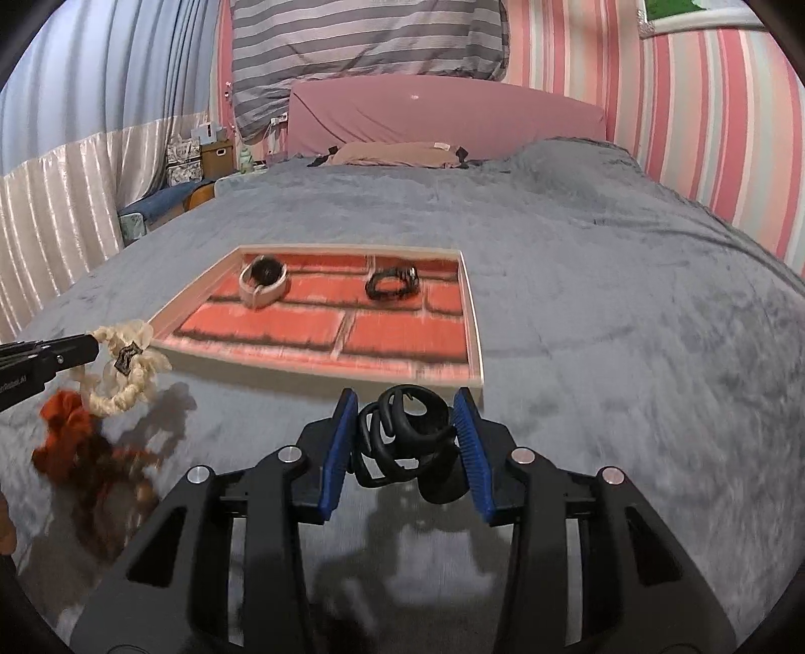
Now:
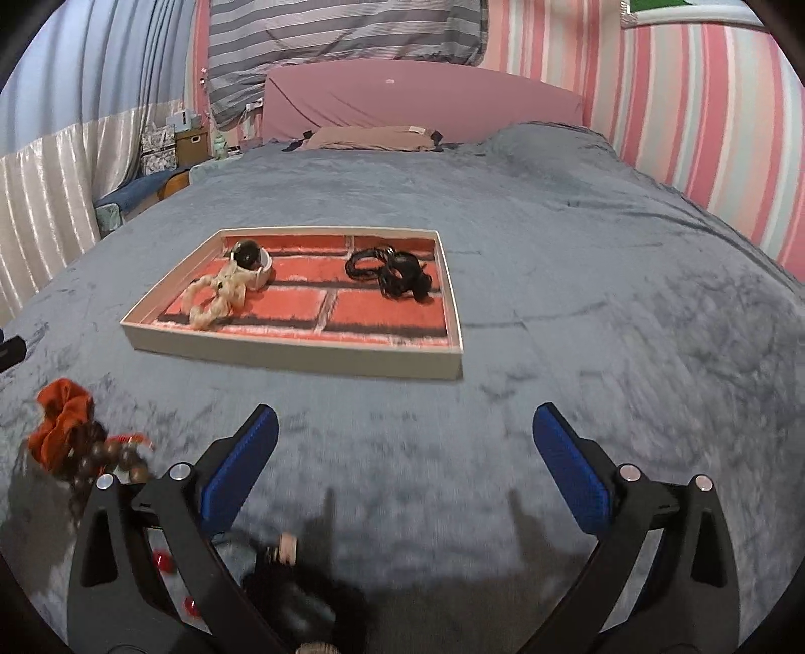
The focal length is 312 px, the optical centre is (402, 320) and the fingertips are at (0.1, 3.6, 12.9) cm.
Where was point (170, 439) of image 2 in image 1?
[177, 458]
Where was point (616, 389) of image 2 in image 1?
[641, 420]
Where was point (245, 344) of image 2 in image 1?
[257, 367]
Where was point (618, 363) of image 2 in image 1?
[644, 392]
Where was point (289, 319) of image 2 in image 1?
[305, 341]
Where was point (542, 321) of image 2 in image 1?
[566, 347]
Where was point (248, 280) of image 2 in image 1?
[265, 298]
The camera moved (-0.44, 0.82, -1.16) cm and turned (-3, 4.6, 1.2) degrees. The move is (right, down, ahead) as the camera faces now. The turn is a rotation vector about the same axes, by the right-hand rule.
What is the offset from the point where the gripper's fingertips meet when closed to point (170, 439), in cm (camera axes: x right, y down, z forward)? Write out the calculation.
Same point in image 1: (177, 458)
Lens distortion: noticeable, but triangulation still works here
Without the rotation = (177, 458) rotated by (3, -4.6, -1.2) degrees = (145, 452)
Parallax in x = 145 − 170 = -25 px
Pixels from centre = 145 − 402 = -257 px
Depth = (focal length × move right − pixels from centre × move ahead) / parallax = (312 × (-0.44) − (-257) × (-1.16)) / (-25) = (-137.28 − 298.12) / (-25) = -435.4 / (-25) = 17.4 cm
Right of the camera ≈ -17.5 cm
Down from the camera ≈ 9.0 cm
From the fingertips = (right, down, depth) − fingertips = (-17.5, 9.0, 17.4) − (0.1, 3.6, 12.9) = (-17.6, 5.4, 4.5) cm
Between the fingers? no
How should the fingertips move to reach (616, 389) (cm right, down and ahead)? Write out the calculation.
Same point in image 1: (641, 420)
Lens distortion: too large to triangulate
Depth ≈ 23.0 cm
Right of the camera ≈ 19.4 cm
Down from the camera ≈ 6.3 cm
From the fingertips = (right, down, depth) − fingertips = (19.4, 6.3, 23.0) − (0.1, 3.6, 12.9) = (19.3, 2.7, 10.1) cm
Between the fingers? no
